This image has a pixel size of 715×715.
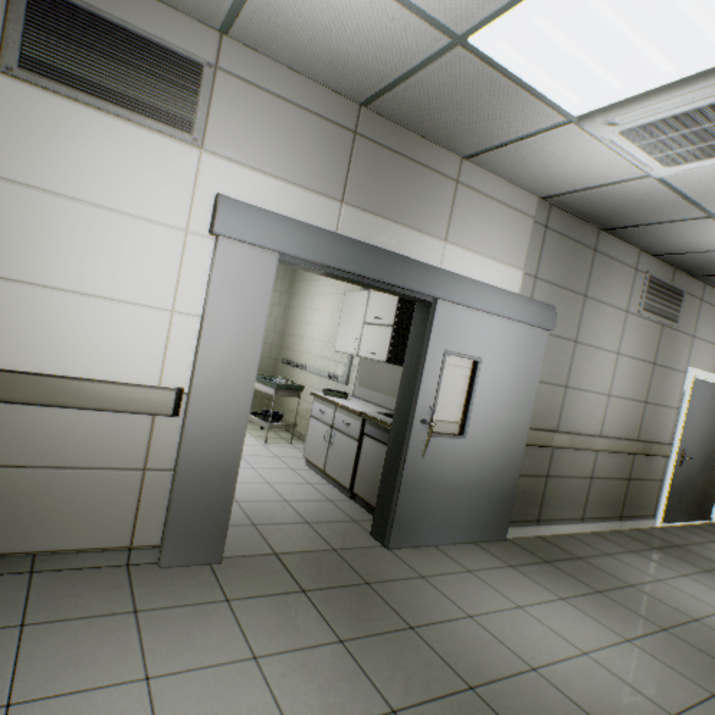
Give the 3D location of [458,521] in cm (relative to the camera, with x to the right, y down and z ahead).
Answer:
(91, 150, 420)

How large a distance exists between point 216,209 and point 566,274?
139 inches

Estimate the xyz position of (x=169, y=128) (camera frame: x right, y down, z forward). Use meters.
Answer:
(-1.10, -1.33, 2.68)

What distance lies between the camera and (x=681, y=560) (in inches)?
200

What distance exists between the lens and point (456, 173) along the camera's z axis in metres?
3.83

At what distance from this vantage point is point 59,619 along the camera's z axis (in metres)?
2.24

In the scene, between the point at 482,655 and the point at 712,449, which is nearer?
the point at 482,655

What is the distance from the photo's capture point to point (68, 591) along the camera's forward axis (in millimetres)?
2462

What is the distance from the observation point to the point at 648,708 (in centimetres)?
248

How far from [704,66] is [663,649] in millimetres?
3516

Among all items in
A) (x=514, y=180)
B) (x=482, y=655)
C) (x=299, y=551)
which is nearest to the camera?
(x=482, y=655)

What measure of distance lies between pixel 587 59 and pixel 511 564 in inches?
147

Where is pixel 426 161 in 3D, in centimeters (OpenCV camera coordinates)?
(54, -154, 366)

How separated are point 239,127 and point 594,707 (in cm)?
386

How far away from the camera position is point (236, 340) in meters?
2.95

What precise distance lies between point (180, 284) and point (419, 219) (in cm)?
192

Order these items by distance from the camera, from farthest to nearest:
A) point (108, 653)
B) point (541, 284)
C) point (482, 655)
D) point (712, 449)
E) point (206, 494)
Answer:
point (712, 449) → point (541, 284) → point (206, 494) → point (482, 655) → point (108, 653)

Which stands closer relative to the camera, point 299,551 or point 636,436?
point 299,551

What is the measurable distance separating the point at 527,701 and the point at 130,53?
404cm

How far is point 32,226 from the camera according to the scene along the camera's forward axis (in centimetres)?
241

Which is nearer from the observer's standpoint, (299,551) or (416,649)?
(416,649)

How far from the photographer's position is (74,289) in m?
2.53

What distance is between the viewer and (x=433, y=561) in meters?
3.78
